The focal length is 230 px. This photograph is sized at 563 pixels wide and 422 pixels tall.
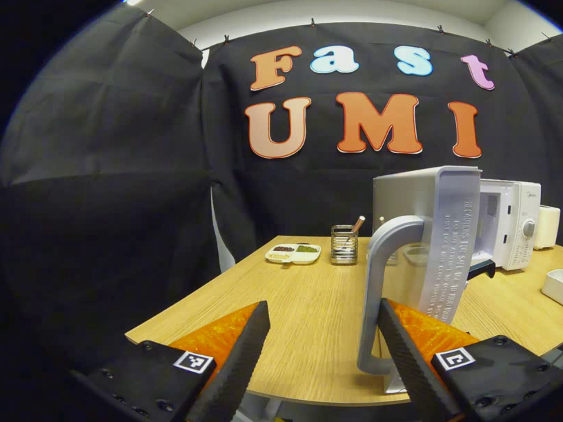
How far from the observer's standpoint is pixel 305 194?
992mm

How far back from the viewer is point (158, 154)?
0.776 metres

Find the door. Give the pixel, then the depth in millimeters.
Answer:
(452, 241), 101 millimeters

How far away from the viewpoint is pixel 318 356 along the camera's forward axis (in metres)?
0.234

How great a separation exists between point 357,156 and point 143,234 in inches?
36.37

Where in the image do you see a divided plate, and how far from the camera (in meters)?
(292, 254), 0.676 meters

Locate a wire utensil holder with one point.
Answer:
(343, 244)

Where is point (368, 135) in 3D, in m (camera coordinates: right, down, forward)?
(0.356, -0.365, 0.826)

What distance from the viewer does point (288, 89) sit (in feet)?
2.995

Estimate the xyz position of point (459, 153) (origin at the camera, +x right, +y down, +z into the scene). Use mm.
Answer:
(760, -294, 702)

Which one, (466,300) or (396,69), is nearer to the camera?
(466,300)

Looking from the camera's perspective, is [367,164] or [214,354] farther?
[367,164]

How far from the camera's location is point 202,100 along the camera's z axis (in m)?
1.023

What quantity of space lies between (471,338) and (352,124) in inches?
37.23

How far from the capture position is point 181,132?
2.941 ft

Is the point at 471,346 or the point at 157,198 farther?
the point at 157,198

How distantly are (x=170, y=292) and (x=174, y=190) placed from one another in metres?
0.494

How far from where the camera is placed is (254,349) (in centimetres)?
10.2

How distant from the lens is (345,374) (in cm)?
18.9

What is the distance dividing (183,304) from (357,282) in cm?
38.5
